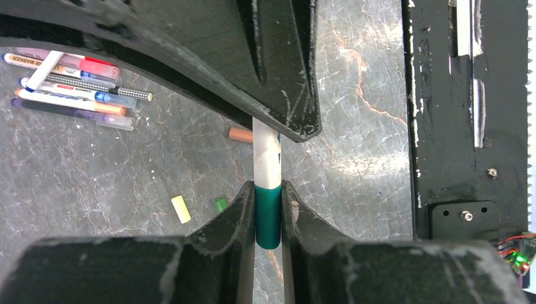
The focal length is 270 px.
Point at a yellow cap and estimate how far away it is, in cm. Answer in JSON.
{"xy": [177, 202], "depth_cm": 31.3}
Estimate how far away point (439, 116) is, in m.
0.290
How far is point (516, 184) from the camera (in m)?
0.292
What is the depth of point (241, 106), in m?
0.093
